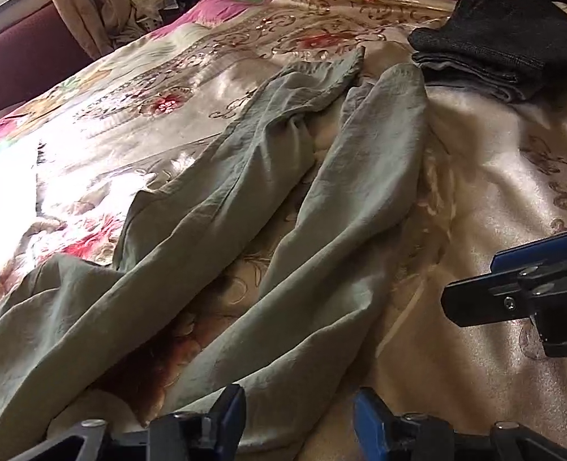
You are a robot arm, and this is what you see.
viewer distance to the floral bedspread at 550,391 (cm) = 15.7
the spot at pixel 206,150 depth estimate (cm) = 39.0
the spot at pixel 399,4 depth estimate (cm) = 62.1
distance from camera to the spot at pixel 480,409 (cm) = 16.3
depth at the spot at pixel 274,71 (cm) = 56.8
